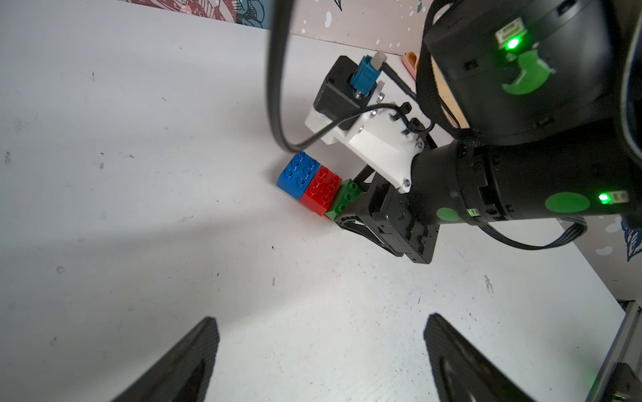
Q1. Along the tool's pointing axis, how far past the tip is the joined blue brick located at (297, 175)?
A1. 0.187 m

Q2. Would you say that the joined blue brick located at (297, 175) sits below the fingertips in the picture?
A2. No

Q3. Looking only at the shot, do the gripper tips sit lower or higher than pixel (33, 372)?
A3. Higher

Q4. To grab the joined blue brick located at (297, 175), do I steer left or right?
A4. Left

